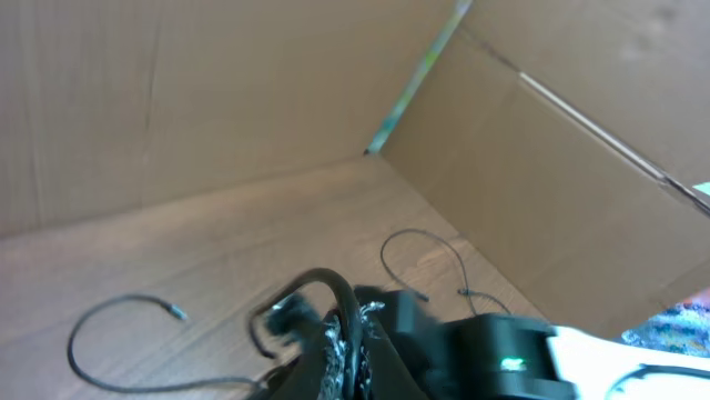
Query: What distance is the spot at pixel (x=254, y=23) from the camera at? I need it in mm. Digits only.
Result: 571
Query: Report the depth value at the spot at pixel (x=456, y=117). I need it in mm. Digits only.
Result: 1012
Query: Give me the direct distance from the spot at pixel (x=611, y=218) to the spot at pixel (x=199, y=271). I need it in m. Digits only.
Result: 0.895
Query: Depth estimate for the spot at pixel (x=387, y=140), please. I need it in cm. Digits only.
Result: 118.4
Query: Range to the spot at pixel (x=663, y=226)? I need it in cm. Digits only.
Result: 77.1
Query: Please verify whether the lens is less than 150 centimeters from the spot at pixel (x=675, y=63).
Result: yes
